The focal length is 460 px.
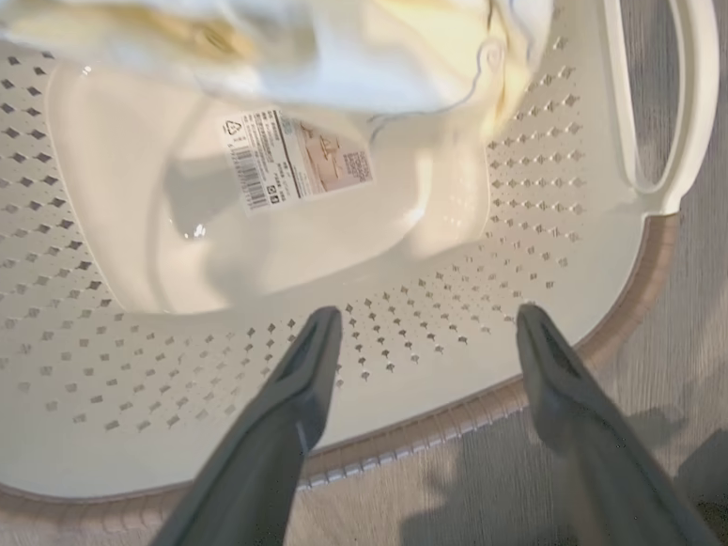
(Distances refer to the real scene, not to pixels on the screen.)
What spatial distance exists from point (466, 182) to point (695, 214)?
0.249 metres

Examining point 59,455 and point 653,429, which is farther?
point 653,429

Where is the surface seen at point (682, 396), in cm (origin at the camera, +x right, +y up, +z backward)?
(29.2, -11.6, -39.1)

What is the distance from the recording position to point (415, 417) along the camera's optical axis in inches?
6.99

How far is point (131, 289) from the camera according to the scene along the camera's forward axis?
25.6 centimetres

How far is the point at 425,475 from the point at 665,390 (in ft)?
0.756

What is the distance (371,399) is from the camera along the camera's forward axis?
192mm

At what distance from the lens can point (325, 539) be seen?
37.6 centimetres

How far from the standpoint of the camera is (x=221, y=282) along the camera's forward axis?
258mm

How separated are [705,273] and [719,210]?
5.6 cm

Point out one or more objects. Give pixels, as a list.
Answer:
- clothes (302, 7)
- label sticker (297, 158)

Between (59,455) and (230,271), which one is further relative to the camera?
(230,271)

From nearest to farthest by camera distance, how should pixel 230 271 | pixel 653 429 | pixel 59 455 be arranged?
pixel 59 455, pixel 230 271, pixel 653 429

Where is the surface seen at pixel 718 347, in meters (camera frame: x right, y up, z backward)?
(0.325, -0.070, -0.384)

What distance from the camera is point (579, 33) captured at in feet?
0.514

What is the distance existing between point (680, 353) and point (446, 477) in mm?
235

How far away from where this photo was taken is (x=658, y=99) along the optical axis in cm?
32.5

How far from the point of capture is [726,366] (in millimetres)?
390
